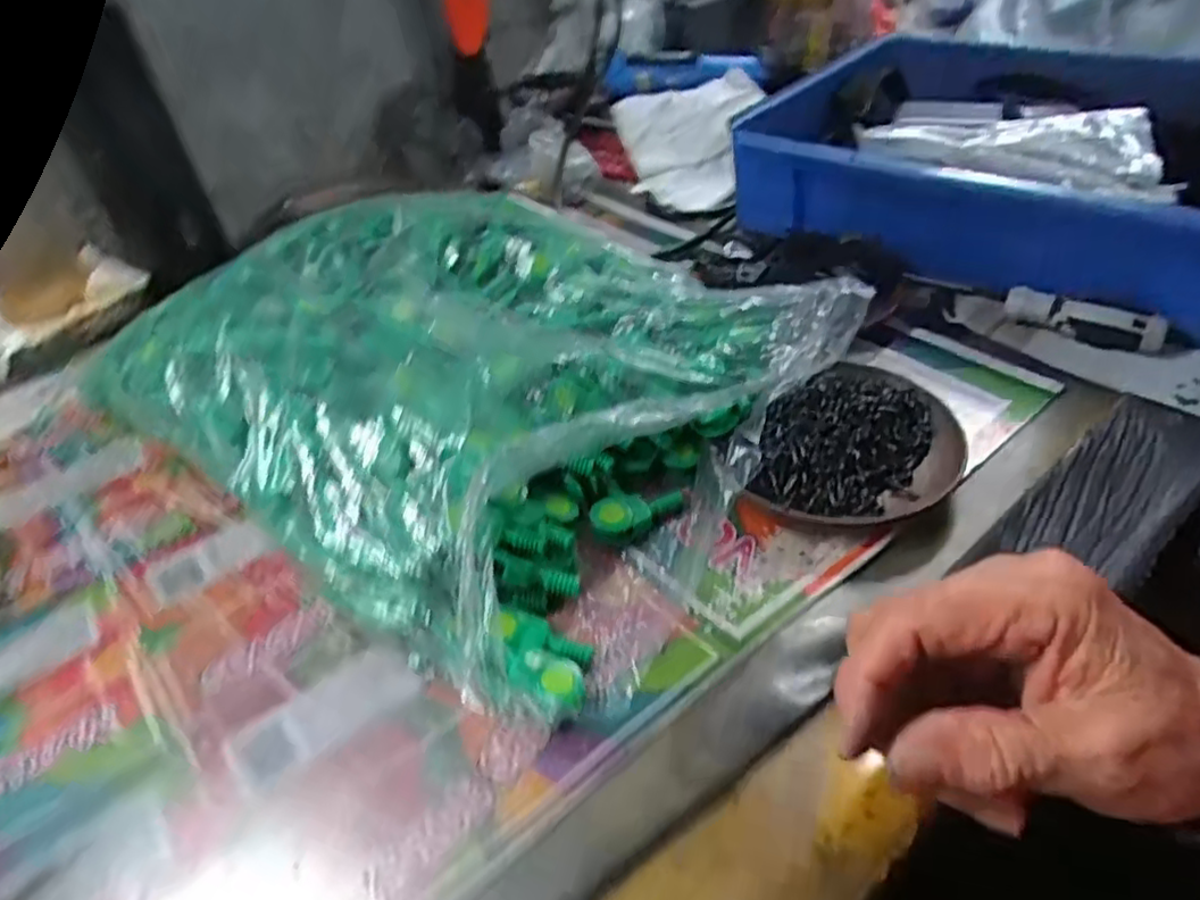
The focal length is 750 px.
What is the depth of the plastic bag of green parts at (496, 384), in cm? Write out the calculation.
Edges: (247, 249), (695, 583)
Real size ≈ 28.4 cm
Apparent size = √((695 - 247)² + (583 - 249)²) = 559 px
Depth = focal length · real size / apparent size = 750 · 28.4 / 559 = 38.1 cm
